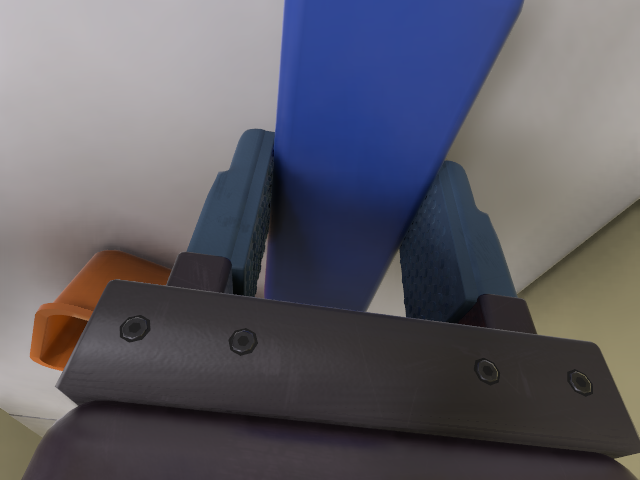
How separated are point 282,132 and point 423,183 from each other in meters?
0.044

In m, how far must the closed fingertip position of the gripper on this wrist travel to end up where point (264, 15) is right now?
0.077

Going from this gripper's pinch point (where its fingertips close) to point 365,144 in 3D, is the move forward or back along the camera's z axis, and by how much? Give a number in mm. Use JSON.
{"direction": "back", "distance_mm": 29}

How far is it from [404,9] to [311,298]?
0.117 metres

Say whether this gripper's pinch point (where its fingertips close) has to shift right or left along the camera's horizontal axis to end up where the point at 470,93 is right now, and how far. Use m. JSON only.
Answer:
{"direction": "right", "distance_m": 0.027}

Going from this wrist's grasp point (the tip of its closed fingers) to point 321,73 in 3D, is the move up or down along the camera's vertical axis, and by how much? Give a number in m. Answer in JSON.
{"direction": "up", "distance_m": 0.021}

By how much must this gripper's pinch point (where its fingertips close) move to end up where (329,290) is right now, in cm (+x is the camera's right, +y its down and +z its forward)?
(-0.5, 4.0, 2.9)

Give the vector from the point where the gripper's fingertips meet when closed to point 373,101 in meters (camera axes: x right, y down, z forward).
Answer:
(0.005, -0.016, -0.039)

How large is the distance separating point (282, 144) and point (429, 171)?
0.043 m

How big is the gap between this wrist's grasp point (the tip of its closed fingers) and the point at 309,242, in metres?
0.023

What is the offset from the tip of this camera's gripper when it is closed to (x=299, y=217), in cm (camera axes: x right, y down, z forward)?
(-1.6, 1.0, -0.5)

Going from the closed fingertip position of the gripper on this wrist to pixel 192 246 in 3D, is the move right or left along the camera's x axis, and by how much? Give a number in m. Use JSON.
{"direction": "left", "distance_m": 0.037}

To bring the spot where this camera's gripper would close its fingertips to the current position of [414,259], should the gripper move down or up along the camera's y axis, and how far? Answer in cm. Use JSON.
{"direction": "down", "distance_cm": 2.4}

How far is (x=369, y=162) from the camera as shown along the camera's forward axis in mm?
105

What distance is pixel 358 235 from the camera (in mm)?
130

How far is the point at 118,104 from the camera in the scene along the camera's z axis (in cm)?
17.7

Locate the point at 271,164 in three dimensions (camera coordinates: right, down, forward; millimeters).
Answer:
(-14, -22, 109)

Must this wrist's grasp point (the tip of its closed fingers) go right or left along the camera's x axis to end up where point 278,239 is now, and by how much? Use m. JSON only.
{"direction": "left", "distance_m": 0.024}

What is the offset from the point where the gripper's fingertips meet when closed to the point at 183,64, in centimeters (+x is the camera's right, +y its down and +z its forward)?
(-6.8, -5.8, 3.1)

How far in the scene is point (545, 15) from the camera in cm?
13.9
